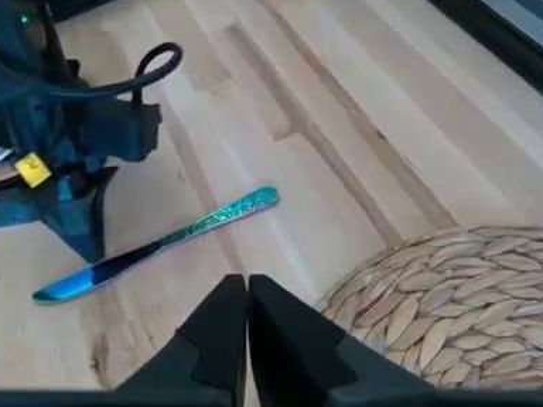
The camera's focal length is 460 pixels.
Find the distance between the spot at pixel 14,199 and the camera. Report lengths in inches. Tell me briefly. -> Estimated at 10.2 in.
Is the spot at pixel 193,339 in front of the spot at pixel 28,180, as seen from the camera? Yes or no? -> yes
Depth of the spot at pixel 255,55 from the viewer? Report lengths in inches. Tell me briefly. -> That's 19.7 in.
If I'm looking through this camera, how far away is the spot at pixel 383,236? Report lengths in inches. Tell me briefly. -> That's 14.8 in.
What's the depth to the spot at pixel 139,245? Report lengths in inches. Tell me briefly. -> Looks like 15.2 in.
How far away from the viewer does the spot at pixel 119,161 sit? Report lengths in inches. Tell me briefly. -> Estimated at 17.2 in.
What's the straight distance from the spot at pixel 14,199 over to the spot at pixel 255,55? Report lengths in inches. Tell me briefly. -> That's roughly 12.6 in.
